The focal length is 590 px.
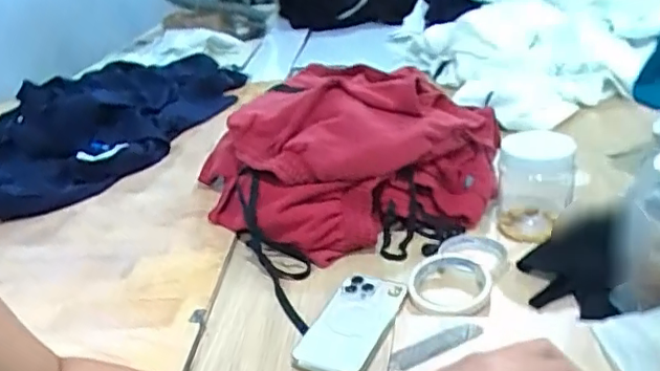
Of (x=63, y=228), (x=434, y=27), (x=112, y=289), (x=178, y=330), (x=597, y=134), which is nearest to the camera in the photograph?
(x=178, y=330)

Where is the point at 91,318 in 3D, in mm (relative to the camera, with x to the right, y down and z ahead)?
(-299, 166, 743)

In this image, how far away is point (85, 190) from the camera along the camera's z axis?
1006 millimetres

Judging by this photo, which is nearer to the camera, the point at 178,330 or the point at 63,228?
the point at 178,330

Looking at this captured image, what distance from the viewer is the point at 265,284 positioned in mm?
749

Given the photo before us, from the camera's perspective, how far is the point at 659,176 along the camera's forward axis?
0.546 meters

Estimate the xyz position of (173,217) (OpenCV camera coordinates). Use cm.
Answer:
(-23.8, 4.9, 89.9)

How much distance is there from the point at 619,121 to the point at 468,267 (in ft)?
1.750

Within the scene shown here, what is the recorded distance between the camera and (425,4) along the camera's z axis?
69.71 inches

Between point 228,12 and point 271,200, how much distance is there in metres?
1.215

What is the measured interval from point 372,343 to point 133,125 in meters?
0.710

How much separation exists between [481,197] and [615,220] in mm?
231

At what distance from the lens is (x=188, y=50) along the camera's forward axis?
1.667 meters

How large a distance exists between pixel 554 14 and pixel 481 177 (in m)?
0.547

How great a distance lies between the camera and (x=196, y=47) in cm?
165.8

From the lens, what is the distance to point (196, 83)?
1380mm

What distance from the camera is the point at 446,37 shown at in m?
1.318

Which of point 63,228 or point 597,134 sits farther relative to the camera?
point 597,134

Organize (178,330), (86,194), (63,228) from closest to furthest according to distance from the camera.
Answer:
(178,330), (63,228), (86,194)

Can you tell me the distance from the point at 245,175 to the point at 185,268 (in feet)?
0.481

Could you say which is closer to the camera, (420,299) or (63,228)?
(420,299)

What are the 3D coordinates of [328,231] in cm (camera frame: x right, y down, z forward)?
(-0.2, 5.9, 76.6)

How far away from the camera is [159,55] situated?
5.482 feet
